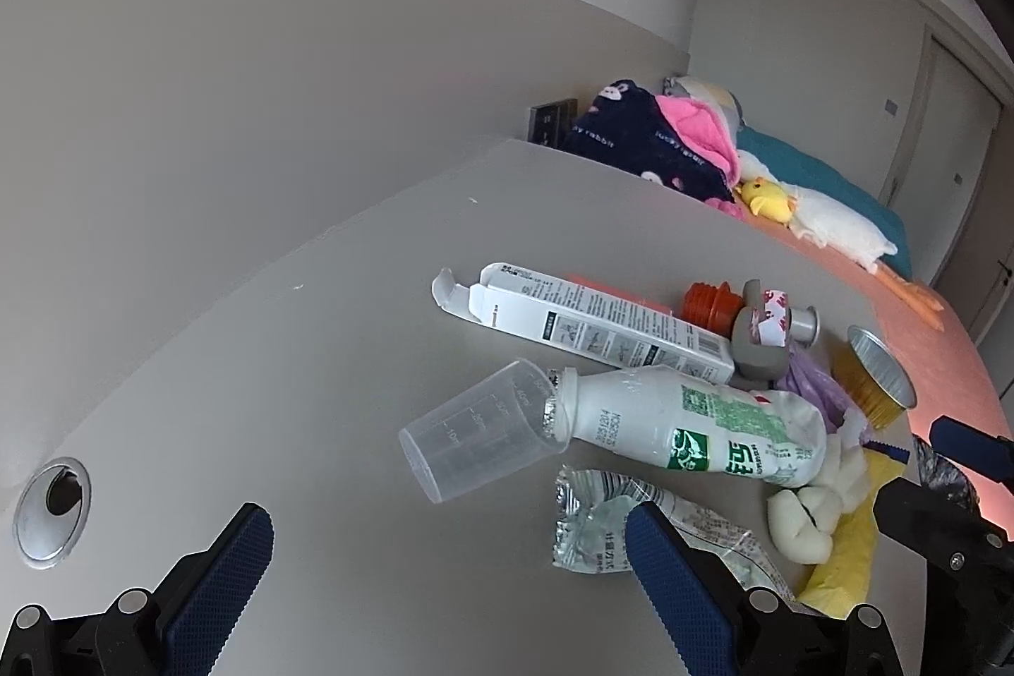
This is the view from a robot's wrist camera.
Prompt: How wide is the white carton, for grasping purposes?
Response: 3.6 cm.

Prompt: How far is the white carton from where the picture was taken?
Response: 22.3 cm.

